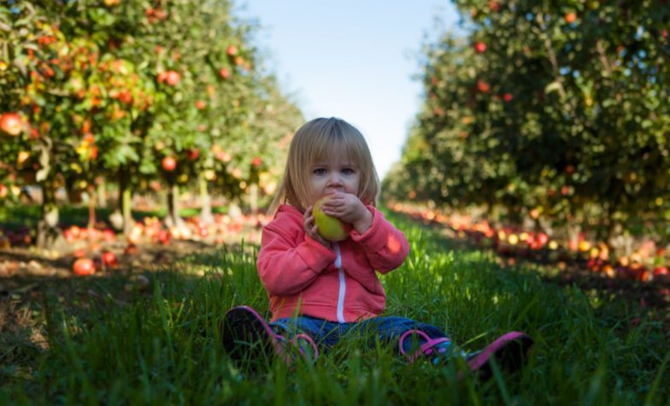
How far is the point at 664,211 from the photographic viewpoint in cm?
768

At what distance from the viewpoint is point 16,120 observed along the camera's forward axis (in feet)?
17.0

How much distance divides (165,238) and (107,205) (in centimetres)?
2436

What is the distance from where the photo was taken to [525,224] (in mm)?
17938

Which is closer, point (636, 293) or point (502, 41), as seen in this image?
point (636, 293)

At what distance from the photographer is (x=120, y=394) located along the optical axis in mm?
1588

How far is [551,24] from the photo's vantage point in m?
7.04

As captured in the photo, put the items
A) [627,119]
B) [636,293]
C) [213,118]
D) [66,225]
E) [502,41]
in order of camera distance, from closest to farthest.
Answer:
[636,293]
[627,119]
[502,41]
[213,118]
[66,225]

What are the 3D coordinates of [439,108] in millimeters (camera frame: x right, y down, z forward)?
(2637, -2368, 15219)

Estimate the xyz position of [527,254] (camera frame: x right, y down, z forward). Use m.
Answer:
(2.88, 0.77, 9.04)

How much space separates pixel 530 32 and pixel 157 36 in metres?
4.82

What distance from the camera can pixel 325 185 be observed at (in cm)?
253

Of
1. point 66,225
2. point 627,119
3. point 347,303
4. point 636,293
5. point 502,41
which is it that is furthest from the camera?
point 66,225

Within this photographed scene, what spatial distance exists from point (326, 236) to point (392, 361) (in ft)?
1.90

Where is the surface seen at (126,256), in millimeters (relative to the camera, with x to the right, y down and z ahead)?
(-2577, 664, 7453)

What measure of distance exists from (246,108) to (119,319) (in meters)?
9.69

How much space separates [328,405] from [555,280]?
466cm

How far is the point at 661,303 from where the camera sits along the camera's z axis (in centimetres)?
511

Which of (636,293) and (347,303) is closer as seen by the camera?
(347,303)

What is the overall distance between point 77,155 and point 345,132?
207 inches

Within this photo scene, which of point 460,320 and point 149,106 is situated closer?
point 460,320

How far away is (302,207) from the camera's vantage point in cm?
271

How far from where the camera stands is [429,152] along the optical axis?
17109mm
